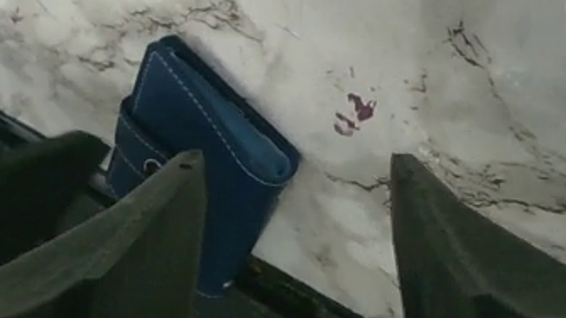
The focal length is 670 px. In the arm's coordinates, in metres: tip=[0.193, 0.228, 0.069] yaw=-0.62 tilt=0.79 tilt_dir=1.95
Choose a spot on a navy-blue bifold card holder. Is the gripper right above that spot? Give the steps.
Navy-blue bifold card holder: at (179, 109)
Where the gripper would land: (428, 80)
Offset right in the image ~ -0.092 m
Offset up in the image ~ -0.034 m
Image right, in the arm's axes = (cos(yaw), sin(yaw)) = (cos(-0.62), sin(-0.62)) = (0.814, -0.581)
Image up, in the arm's axes = (-sin(yaw), cos(yaw)) = (0.581, 0.814)
Move = offset right * image right + offset up * image up = -0.092 * (0.814, -0.581) + (-0.034) * (0.581, 0.814) = (-0.095, 0.026) m
New position = tip + move = (0.193, 0.228) + (-0.095, 0.026) = (0.098, 0.254) m
Length of the move = sqrt((-0.095)**2 + 0.026**2) = 0.098 m
Lined up (within 0.02 m)? 0.098 >= 0.02, so no
